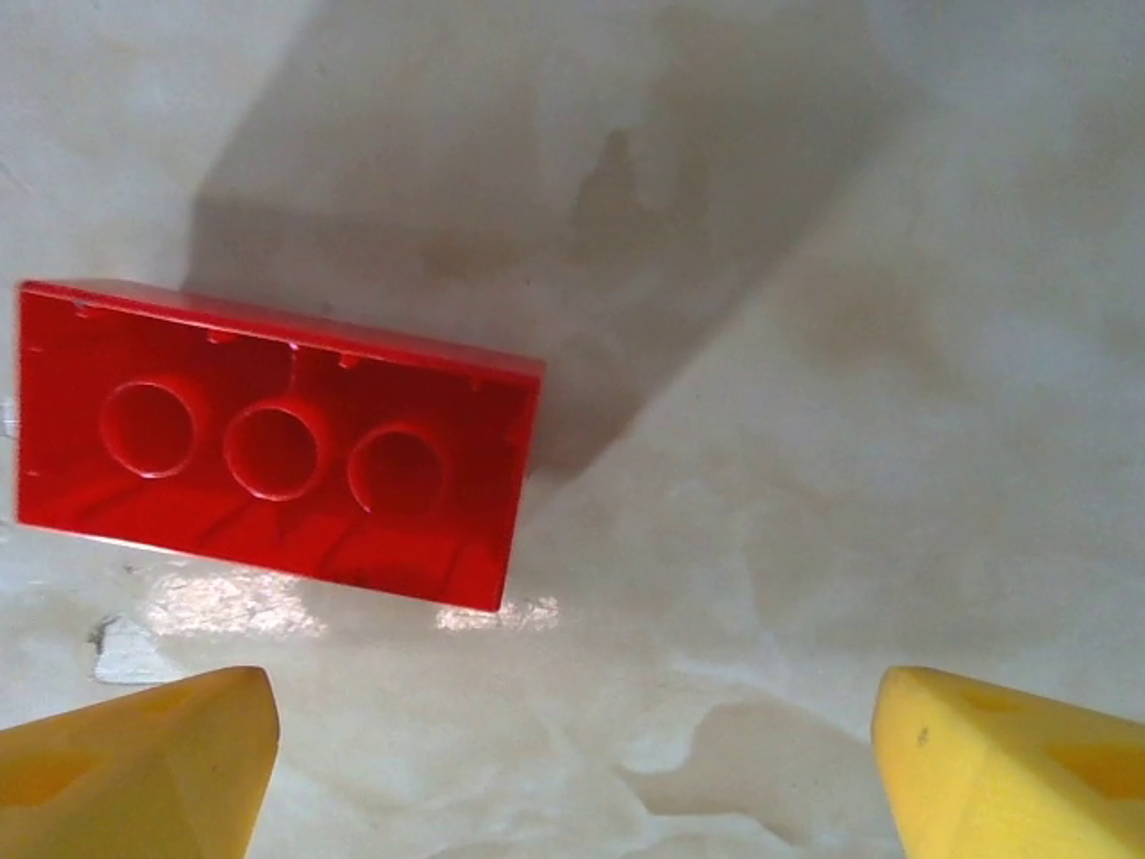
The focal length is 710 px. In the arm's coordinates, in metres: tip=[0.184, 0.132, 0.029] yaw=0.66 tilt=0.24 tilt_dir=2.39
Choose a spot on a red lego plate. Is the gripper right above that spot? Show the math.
Red lego plate: at (347, 455)
Spot straight below the gripper: (581, 625)
Gap right in the image ≈ -0.031 m
Gap up in the image ≈ 0.032 m
Image right, in the arm's axes = (cos(yaw), sin(yaw)) = (cos(0.66), sin(0.66)) = (0.790, 0.613)
Image up, in the arm's axes = (-sin(yaw), cos(yaw)) = (-0.613, 0.790)
Move = gap right × image right + gap up × image up = -0.031 × (0.790, 0.613) + 0.032 × (-0.613, 0.790) = (-0.044, 0.006) m
Goal = tip + move = (0.184, 0.132) + (-0.044, 0.006) = (0.140, 0.138) m
Length of the move = √((-0.044)² + 0.006²) = 0.044 m
Lined up (within 0.02 m)? 0.044 ≥ 0.02, so no
